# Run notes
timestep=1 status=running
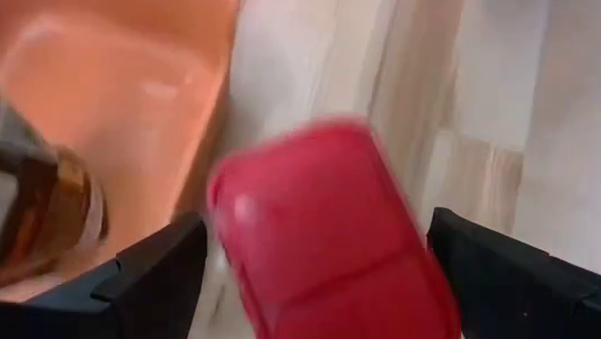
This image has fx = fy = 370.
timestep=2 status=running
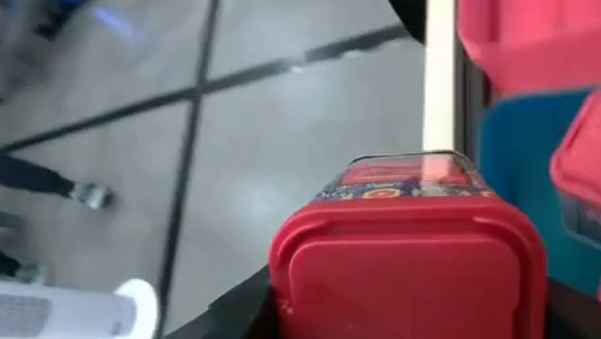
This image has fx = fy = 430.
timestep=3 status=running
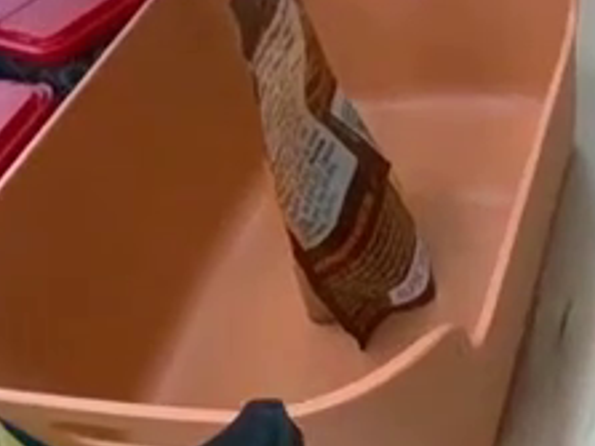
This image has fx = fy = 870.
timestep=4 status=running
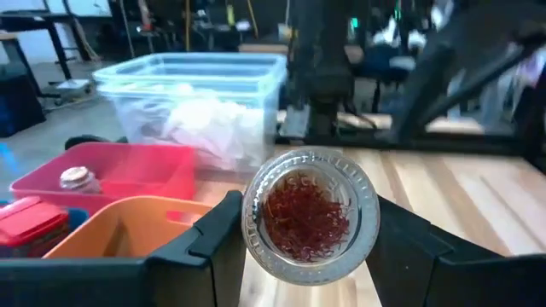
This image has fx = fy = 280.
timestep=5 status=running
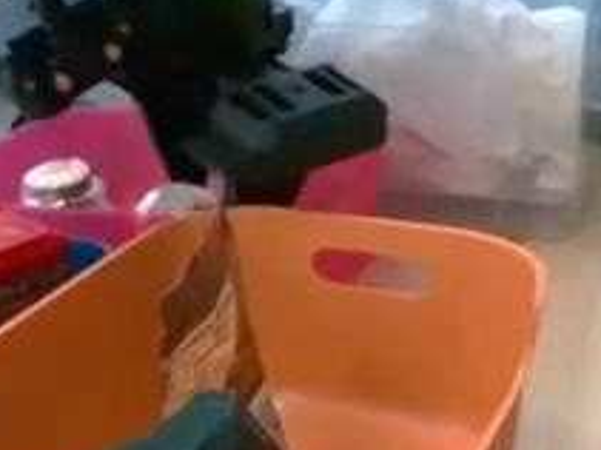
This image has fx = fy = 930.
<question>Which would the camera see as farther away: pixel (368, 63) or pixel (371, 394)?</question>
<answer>Pixel (368, 63), I'd say.</answer>
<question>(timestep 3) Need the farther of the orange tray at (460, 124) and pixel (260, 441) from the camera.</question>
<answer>The orange tray at (460, 124) lies farther out.</answer>
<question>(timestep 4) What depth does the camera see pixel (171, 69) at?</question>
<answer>Maybe 52.1 cm.</answer>
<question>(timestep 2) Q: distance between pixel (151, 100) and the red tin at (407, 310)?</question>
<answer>Somewhere around 219.6 cm.</answer>
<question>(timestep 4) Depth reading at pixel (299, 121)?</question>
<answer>The camera is 60.1 cm from pixel (299, 121).</answer>
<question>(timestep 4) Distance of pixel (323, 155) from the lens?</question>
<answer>I'd estimate 8.6 cm.</answer>
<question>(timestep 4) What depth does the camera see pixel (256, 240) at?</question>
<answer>That's 8.3 cm.</answer>
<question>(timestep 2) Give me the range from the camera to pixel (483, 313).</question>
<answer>Around 6.7 cm.</answer>
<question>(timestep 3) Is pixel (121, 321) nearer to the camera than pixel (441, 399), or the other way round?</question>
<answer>That would be pixel (441, 399).</answer>
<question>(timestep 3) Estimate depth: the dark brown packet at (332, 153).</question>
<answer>It's about 25.1 cm away.</answer>
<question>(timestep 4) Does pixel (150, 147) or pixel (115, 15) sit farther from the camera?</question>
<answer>Probably pixel (115, 15).</answer>
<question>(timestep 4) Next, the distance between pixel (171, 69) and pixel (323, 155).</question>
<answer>It's about 51.1 cm.</answer>
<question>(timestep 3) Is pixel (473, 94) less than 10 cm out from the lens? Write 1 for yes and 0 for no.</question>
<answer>0</answer>
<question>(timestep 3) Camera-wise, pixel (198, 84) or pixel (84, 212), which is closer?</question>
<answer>Pixel (84, 212) sits closer.</answer>
